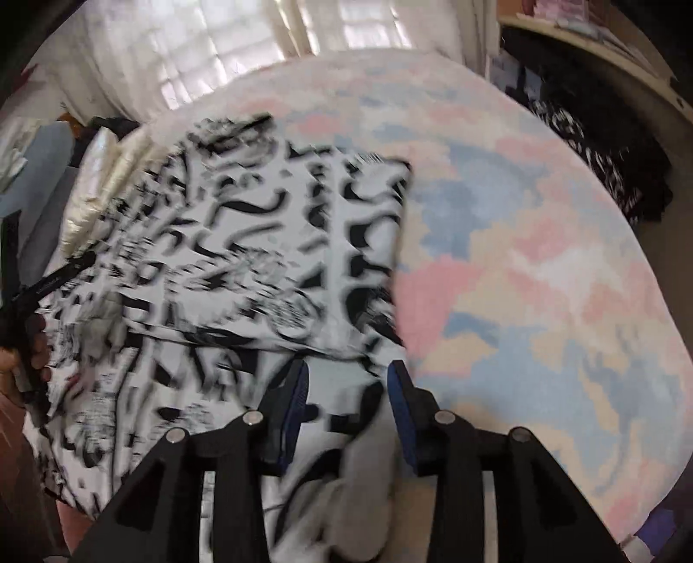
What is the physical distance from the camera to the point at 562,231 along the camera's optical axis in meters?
0.207

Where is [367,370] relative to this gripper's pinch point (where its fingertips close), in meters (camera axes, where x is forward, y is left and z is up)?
(0.051, -0.013, -0.013)

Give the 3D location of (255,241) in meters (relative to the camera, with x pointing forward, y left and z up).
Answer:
(0.269, 0.099, 0.062)

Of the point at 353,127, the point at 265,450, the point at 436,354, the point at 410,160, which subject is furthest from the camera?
the point at 353,127

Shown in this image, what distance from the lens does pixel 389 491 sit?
134 mm

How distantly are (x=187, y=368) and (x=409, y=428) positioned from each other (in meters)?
0.214

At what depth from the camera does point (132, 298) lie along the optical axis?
25.3cm

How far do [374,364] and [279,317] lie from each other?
0.085 metres

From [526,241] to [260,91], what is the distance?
2.580 feet

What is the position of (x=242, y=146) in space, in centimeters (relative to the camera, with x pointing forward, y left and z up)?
(34.9, 16.8, 24.4)

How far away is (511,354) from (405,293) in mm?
97

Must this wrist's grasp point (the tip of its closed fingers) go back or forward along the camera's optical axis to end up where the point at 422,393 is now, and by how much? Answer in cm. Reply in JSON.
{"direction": "back", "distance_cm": 3.7}

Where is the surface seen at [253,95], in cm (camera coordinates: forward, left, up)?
(56.1, 26.9, 58.4)

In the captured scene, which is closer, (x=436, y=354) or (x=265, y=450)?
(x=265, y=450)

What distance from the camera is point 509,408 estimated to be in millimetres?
146

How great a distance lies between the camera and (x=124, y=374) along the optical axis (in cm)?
20.4

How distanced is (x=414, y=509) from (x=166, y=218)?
18.63 inches

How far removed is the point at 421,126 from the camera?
1.110 ft

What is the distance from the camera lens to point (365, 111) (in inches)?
15.35

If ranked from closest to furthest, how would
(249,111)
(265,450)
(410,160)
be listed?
(265,450)
(410,160)
(249,111)

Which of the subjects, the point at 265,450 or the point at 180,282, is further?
the point at 180,282

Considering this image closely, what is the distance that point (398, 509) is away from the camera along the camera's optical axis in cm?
12.5

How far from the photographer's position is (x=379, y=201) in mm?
255

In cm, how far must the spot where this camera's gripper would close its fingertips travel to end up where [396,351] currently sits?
5.8

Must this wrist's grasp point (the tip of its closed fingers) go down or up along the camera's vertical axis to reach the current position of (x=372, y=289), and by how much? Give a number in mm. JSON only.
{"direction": "up", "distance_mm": 43}

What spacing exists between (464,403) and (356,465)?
82 mm

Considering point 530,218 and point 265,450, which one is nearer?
point 265,450
